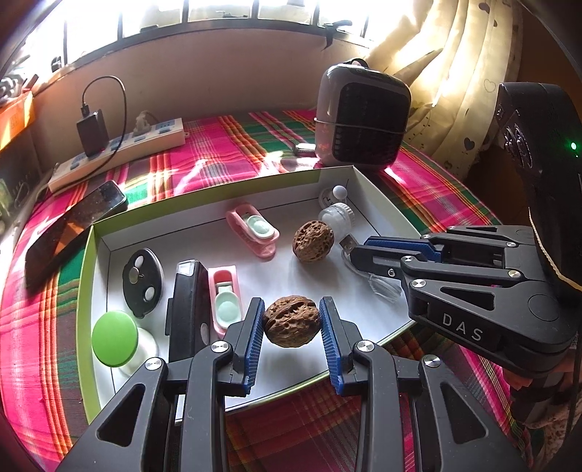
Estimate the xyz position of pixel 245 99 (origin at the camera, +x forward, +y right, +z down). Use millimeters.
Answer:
(399, -100, -316)

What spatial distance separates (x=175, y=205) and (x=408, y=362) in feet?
0.576

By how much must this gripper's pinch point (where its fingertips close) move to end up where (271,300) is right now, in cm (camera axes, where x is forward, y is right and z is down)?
(1.4, -1.3, 0.1)

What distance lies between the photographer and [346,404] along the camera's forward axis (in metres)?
0.106

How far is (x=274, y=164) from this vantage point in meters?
0.256

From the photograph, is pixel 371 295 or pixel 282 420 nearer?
pixel 282 420

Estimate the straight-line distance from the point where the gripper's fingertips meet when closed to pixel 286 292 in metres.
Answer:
0.021

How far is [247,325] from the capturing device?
3.66 inches

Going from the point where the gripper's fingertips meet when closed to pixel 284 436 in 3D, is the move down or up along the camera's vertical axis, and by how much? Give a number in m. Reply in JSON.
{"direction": "down", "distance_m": 0.070}

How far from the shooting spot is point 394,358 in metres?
0.072

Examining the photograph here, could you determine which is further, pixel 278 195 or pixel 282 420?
pixel 278 195

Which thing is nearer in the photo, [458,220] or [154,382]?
[154,382]

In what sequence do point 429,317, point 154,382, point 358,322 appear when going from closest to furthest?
point 154,382 → point 429,317 → point 358,322

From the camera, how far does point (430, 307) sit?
0.266 ft

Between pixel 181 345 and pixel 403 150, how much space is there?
453 mm

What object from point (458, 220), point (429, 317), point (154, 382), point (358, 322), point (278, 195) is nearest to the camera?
point (154, 382)

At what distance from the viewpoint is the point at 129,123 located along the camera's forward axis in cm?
31.8

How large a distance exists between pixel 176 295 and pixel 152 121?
0.367 m

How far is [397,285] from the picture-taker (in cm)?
16.2

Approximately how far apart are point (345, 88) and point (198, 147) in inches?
8.40

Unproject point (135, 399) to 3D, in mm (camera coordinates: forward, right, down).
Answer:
(47, -52, 50)

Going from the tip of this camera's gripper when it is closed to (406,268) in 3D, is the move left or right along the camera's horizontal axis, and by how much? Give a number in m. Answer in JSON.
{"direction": "right", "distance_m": 0.061}

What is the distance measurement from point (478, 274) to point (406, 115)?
0.731 feet

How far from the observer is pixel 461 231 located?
0.128 m

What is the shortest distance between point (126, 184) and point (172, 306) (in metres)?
0.208

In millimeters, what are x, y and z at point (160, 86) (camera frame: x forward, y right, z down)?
(300, -259, -317)

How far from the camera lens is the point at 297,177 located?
186 mm
